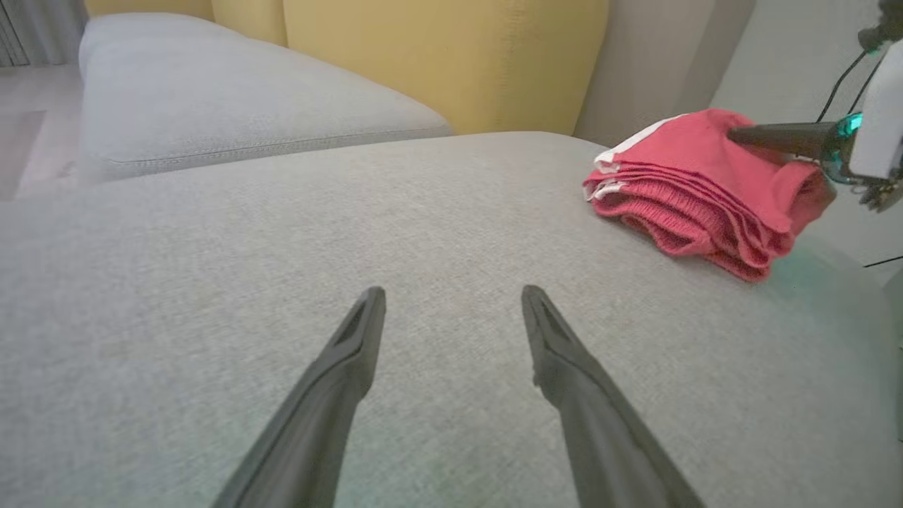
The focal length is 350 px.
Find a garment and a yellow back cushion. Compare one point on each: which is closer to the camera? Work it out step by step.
Garment: pixel (691, 190), depth ~ 23.4 cm
Yellow back cushion: pixel (437, 56), depth ~ 71.7 cm
Comparison: 23.4 < 71.7
Closer to the camera: garment
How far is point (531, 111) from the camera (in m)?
0.690
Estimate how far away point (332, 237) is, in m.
0.201
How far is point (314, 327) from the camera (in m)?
0.148
